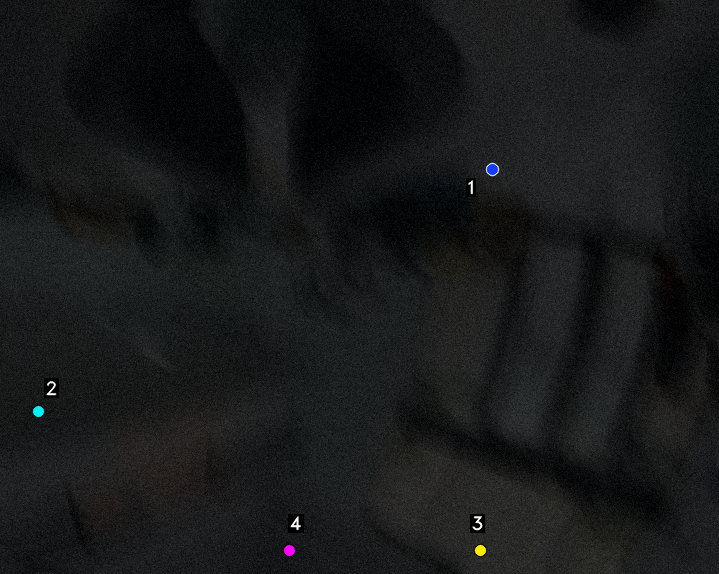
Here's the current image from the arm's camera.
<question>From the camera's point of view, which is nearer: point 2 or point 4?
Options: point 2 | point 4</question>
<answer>point 2</answer>
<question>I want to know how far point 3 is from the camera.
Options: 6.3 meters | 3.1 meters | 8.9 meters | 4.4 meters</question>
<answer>3.1 meters</answer>
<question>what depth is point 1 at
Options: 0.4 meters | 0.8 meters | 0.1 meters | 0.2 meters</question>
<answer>0.8 meters</answer>
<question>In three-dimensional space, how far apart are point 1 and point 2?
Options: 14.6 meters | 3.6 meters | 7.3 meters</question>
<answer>3.6 meters</answer>
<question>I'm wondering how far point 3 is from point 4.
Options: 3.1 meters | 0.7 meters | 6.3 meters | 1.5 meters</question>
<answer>3.1 meters</answer>
